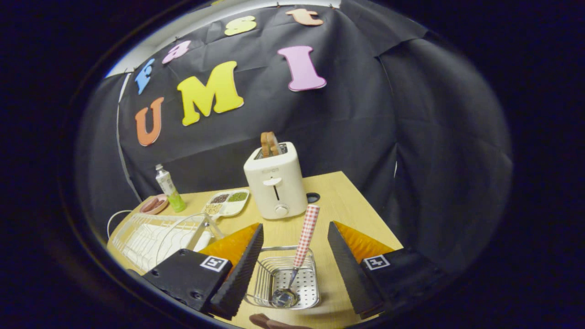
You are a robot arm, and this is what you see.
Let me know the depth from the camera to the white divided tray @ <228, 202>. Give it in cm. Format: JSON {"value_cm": 42.6}
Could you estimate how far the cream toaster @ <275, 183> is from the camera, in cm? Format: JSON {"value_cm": 28.1}
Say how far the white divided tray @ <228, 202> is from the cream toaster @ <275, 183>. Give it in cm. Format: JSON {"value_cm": 24.8}
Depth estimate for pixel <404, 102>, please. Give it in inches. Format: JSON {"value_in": 17.1}
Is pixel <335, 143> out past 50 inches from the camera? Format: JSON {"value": false}
